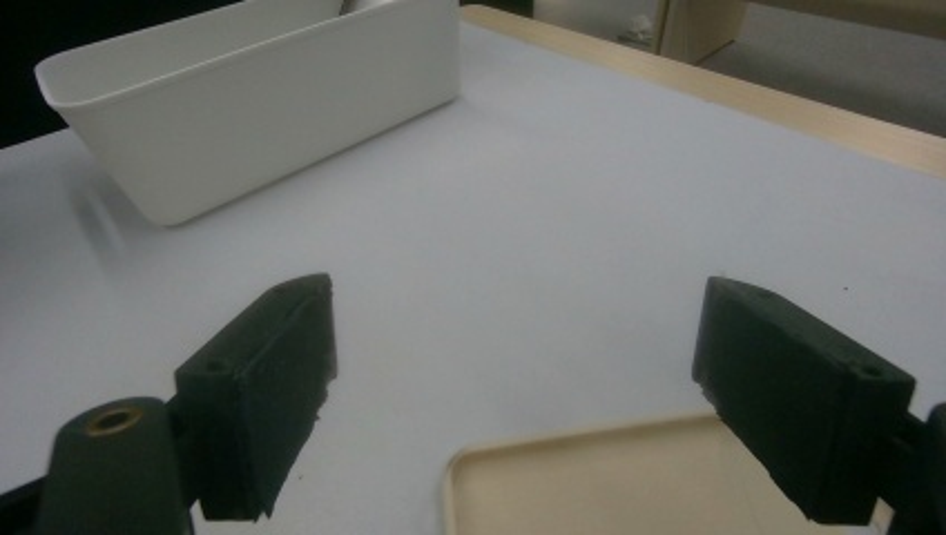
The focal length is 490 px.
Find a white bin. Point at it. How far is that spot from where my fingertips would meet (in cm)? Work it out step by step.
Where the fingertips would meet: at (510, 304), depth ≈ 11.2 cm
White bin: at (215, 99), depth ≈ 29.5 cm
Forward = object depth - fingertip depth = 29.5 - 11.2 = 18.3 cm
Right of the fingertips ≈ -16.6 cm
Down from the fingertips ≈ -11.2 cm
Straight-line distance = sqrt(forward^2 + right^2 + down^2) = sqrt(18.3^2 + (-16.6)^2 + (-11.2)^2) = 27.1 cm
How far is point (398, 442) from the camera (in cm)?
21.4
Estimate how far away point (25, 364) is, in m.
0.26
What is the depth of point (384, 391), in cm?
23.2
